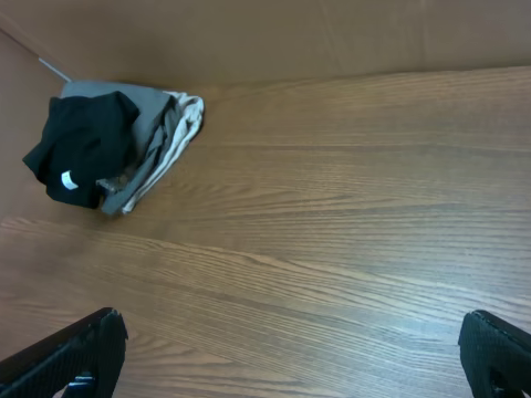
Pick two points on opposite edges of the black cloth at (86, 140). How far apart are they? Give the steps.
True size ≈ 23.5 cm
Edge pixels: (59, 200), (109, 94)
Size in pixels = √((109 - 59)² + (200 - 94)²) = 117 px
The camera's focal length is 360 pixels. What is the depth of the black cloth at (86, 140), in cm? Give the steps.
Depth = focal length × true size / size in pixels = 360 × 23.5 / 117 = 72.3 cm
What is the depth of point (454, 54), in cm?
60.4
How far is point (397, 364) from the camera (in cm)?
45.7
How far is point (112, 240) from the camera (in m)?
0.720
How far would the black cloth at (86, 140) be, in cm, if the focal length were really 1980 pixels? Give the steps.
Depth = focal length × true size / size in pixels = 1980 × 23.5 / 117 = 397.7 cm
